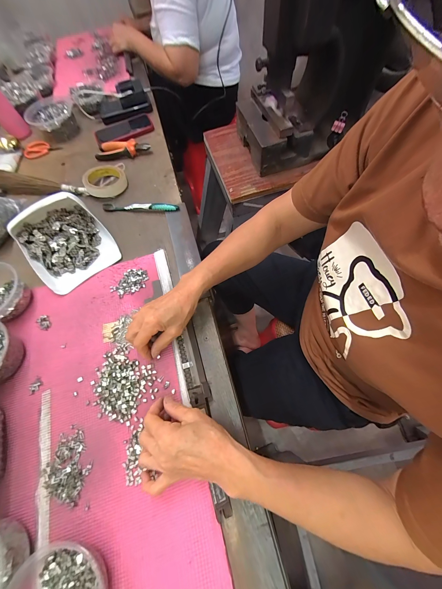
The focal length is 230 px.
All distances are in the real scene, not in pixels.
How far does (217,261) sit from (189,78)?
90.0 centimetres

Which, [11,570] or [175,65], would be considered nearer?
[11,570]

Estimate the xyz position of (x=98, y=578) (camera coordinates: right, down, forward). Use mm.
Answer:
(-138, 319, 254)

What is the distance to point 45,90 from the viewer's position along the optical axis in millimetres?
798

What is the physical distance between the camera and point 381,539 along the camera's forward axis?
23.0cm

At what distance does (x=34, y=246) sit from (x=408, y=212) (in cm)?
60.4

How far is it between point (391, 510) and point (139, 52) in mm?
1422

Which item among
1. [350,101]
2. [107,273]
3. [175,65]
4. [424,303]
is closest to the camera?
[424,303]

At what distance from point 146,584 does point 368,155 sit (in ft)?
1.831

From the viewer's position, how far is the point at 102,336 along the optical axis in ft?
1.320

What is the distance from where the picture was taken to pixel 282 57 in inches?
17.04

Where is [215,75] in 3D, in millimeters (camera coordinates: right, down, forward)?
(-22, -855, 884)

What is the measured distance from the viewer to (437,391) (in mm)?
199

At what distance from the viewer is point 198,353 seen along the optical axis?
37.6cm

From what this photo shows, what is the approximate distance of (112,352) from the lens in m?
0.385

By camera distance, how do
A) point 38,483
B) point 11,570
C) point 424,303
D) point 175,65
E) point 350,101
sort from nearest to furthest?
1. point 424,303
2. point 11,570
3. point 38,483
4. point 350,101
5. point 175,65

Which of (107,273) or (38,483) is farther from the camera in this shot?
(107,273)

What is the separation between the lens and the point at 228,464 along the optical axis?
253 millimetres

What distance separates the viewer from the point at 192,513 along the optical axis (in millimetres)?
292

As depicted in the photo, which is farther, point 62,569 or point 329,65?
point 329,65

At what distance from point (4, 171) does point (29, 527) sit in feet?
2.550

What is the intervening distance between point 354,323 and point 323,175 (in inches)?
8.03

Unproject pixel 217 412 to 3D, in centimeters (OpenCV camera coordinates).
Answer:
(-0.6, 18.3, 34.9)
